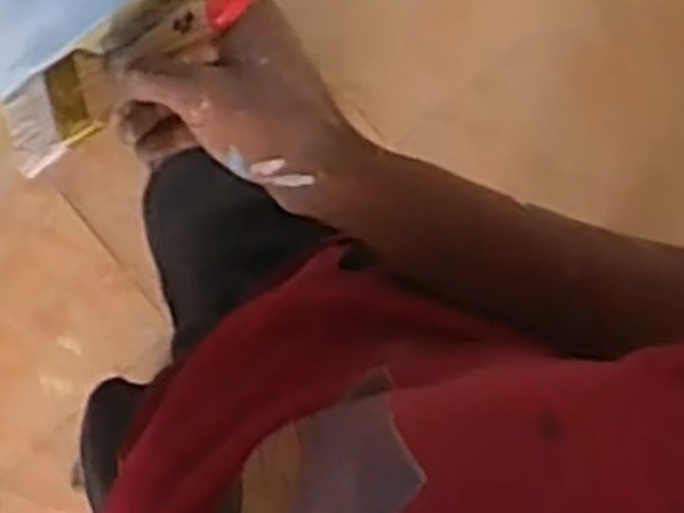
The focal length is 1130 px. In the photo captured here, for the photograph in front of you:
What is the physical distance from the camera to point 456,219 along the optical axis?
1.738 feet

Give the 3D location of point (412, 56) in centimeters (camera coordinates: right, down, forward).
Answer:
(10.0, -28.9, 165.3)

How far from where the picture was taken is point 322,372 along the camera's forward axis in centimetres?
56.7

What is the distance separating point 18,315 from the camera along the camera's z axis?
4.927 feet

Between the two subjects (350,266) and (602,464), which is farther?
(350,266)

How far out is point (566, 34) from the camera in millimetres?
1666

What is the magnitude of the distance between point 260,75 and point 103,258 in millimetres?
1002

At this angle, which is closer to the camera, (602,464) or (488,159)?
(602,464)

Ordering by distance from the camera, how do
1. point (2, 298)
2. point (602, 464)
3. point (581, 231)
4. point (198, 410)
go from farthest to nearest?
point (2, 298) → point (198, 410) → point (581, 231) → point (602, 464)

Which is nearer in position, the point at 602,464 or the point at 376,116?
the point at 602,464

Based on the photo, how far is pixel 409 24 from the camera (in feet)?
5.386

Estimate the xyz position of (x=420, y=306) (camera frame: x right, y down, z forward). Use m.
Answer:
(0.037, 0.024, 0.558)

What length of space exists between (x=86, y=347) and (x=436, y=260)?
1048 millimetres

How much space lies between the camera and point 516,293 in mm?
526

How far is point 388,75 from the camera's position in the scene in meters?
1.653

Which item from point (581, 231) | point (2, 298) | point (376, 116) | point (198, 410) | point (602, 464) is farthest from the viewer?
point (376, 116)

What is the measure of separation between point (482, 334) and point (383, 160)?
92 millimetres

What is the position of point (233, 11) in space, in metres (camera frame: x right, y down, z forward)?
(-0.053, -0.119, 0.546)

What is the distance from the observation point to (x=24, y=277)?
58.80 inches

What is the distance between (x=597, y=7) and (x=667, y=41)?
0.109m

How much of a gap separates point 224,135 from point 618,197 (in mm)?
1258

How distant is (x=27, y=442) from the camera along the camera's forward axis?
1.519m

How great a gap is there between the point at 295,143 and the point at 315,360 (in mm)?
112
